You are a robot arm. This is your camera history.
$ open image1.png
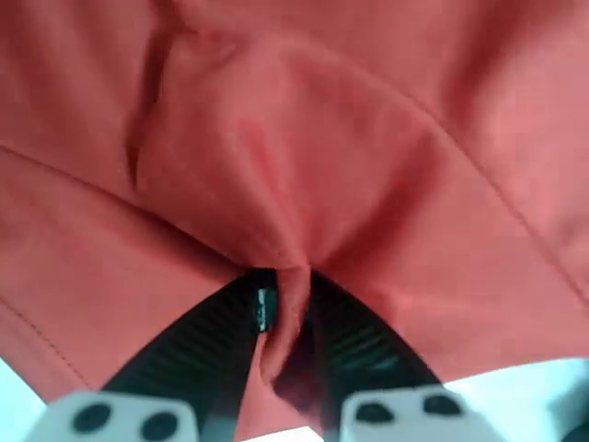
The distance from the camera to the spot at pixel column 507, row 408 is one hundred forty-one millimetres.
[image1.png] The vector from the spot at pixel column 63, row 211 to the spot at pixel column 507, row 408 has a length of one hundred fifty-four millimetres.
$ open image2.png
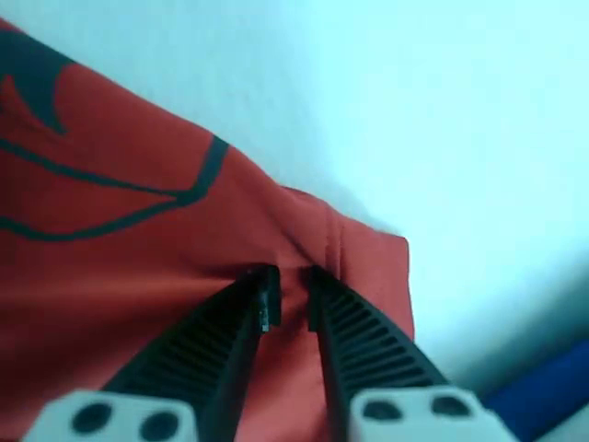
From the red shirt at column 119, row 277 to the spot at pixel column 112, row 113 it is forty-eight millimetres.
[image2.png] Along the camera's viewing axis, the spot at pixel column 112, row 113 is one hundred fourteen millimetres out.
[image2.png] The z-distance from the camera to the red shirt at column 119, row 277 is one hundred twenty-six millimetres.
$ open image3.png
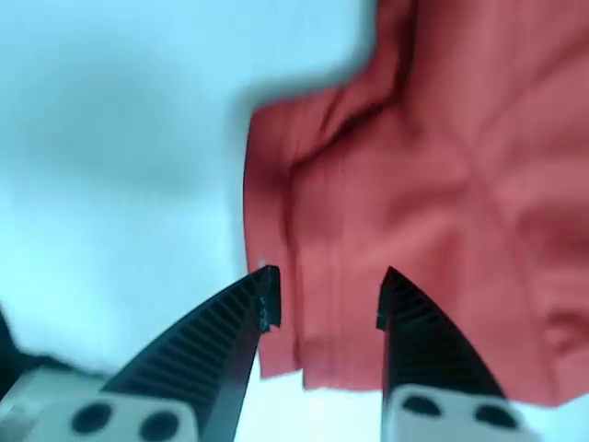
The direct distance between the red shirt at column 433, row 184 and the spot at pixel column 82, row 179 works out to one hundred twenty-seven millimetres.
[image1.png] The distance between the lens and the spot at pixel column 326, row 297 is one hundred thirteen millimetres.
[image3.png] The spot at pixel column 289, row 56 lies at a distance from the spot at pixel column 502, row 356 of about one hundred fifty-five millimetres.
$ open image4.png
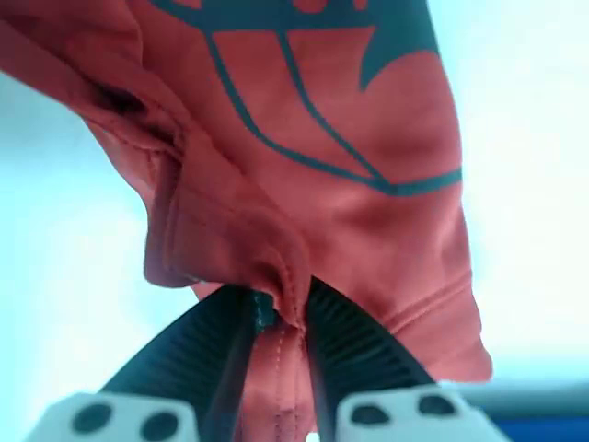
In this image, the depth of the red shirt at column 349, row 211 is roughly one hundred thirty-seven millimetres.
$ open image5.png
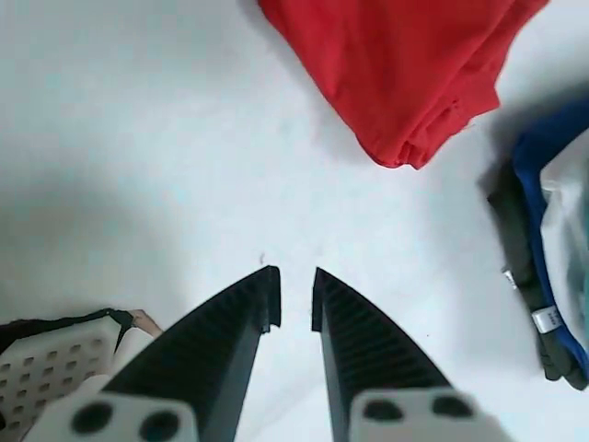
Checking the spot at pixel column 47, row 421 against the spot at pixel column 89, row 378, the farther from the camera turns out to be the spot at pixel column 89, row 378.
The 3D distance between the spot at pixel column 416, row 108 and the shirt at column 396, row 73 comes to eighteen millimetres.
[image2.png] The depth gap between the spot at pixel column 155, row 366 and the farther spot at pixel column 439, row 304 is fifty-seven millimetres.
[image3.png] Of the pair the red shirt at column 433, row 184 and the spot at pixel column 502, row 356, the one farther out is the spot at pixel column 502, row 356.
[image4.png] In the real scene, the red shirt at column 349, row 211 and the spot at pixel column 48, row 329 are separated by one hundred forty-one millimetres, point to point.
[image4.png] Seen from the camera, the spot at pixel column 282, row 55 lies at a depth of one hundred nineteen millimetres.
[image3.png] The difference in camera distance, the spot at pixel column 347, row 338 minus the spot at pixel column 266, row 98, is thirty-five millimetres.
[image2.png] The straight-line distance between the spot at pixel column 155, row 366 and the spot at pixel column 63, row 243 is fifty-six millimetres.
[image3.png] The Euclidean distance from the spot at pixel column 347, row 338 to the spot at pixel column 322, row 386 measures twenty-seven millimetres.
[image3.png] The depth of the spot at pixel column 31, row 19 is one hundred thirty-two millimetres.
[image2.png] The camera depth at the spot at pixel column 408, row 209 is one hundred thirty-five millimetres.
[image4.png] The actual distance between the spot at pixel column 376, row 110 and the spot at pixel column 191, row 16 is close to fifty-nine millimetres.
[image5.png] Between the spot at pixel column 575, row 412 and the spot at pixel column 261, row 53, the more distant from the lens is the spot at pixel column 575, row 412.
